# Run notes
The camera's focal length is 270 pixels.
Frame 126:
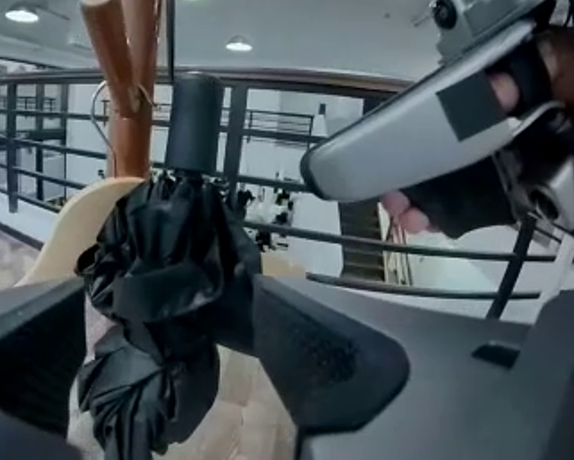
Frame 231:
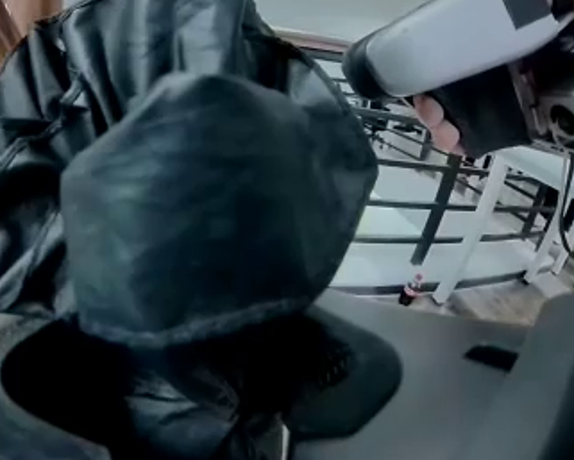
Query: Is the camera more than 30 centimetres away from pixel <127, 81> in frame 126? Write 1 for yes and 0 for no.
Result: 0
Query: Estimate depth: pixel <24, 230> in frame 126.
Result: 106.0 centimetres from the camera.
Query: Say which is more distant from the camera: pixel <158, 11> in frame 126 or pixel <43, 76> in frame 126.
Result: My answer is pixel <43, 76> in frame 126.
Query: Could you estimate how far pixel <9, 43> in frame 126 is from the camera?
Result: 219.9 centimetres from the camera.
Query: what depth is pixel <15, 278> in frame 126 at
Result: About 85.1 centimetres.
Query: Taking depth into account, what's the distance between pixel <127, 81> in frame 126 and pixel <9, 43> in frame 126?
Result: I get 575.9 centimetres.
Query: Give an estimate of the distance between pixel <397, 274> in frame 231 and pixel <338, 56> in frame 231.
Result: About 103.8 centimetres, straight-line.
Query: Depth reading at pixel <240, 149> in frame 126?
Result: Close to 99.8 centimetres.
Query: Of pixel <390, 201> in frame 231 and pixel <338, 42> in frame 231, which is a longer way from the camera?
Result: That's pixel <390, 201> in frame 231.
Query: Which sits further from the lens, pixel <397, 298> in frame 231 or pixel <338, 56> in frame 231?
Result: That's pixel <397, 298> in frame 231.
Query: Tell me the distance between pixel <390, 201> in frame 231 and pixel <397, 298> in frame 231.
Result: About 46.0 centimetres.
